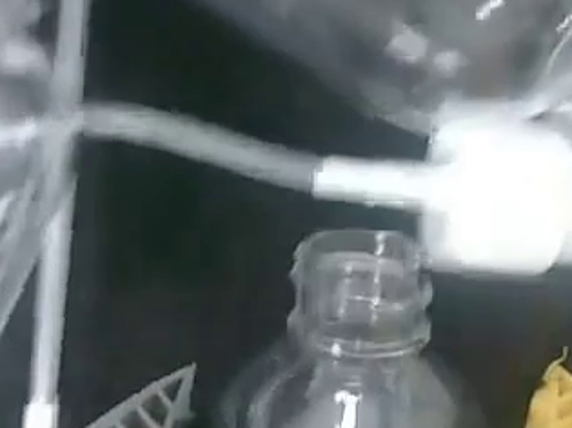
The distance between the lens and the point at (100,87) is 138 millimeters.
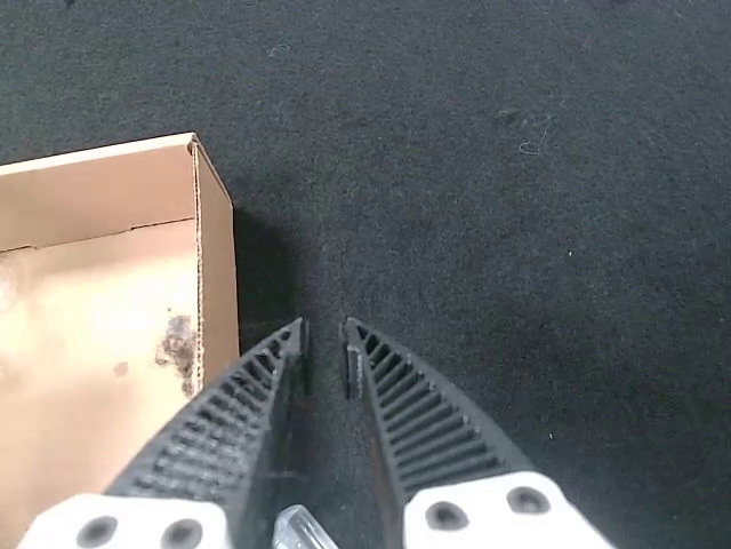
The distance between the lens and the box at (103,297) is 243 millimeters.
